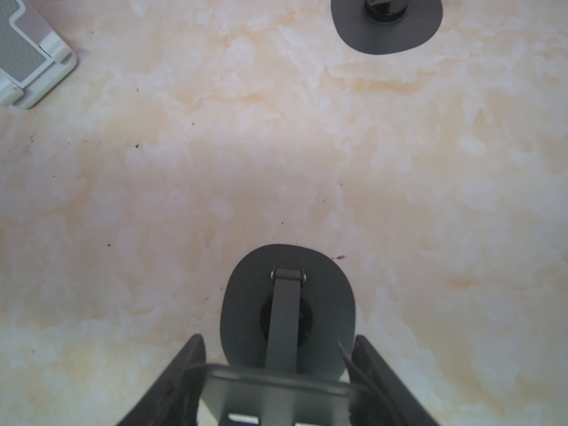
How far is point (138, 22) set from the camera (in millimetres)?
209

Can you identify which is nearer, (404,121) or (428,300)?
(428,300)

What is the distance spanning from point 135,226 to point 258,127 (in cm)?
11.3

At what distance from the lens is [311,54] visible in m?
0.189

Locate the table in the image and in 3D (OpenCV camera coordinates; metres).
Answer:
[423, 184], at (0.092, -0.018, 0.161)

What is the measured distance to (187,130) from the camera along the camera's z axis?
0.599 ft

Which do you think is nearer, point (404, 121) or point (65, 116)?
point (404, 121)

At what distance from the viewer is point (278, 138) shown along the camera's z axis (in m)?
0.176

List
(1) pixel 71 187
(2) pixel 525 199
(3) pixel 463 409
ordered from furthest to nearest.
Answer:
1. (1) pixel 71 187
2. (2) pixel 525 199
3. (3) pixel 463 409

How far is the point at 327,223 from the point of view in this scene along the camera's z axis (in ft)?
0.525

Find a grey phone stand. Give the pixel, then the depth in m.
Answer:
[246,295], 0.151 m

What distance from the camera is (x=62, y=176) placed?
0.182 meters

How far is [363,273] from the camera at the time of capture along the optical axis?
15.2 centimetres

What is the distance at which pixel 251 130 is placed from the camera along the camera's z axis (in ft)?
0.587

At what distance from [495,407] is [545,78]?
20.0cm

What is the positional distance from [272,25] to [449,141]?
16.2cm

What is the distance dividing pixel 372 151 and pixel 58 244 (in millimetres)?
237

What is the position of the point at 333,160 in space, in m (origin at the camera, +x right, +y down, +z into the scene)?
(0.035, -0.034, 0.169)

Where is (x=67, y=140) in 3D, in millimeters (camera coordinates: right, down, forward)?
(-178, -56, 189)
